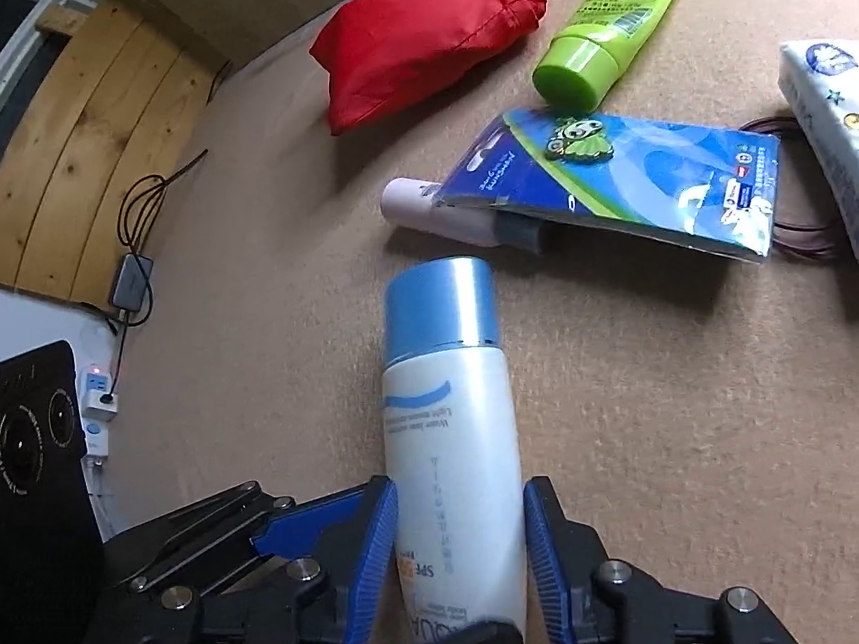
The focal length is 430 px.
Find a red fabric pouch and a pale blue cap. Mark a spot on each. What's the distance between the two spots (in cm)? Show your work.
Red fabric pouch: pixel (391, 47), depth ≈ 15.4 cm
Pale blue cap: pixel (442, 304), depth ≈ 12.5 cm
Difference across the image ≈ 13.2 cm
Depth difference = 15.4 - 12.5 = 2.9 cm
Total distance = √(difference across the image² + depth difference²) = √(13.2² + 2.9²) = 13.5 cm
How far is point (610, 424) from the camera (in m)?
0.122
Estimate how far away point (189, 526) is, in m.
0.131
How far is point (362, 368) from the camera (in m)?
0.181
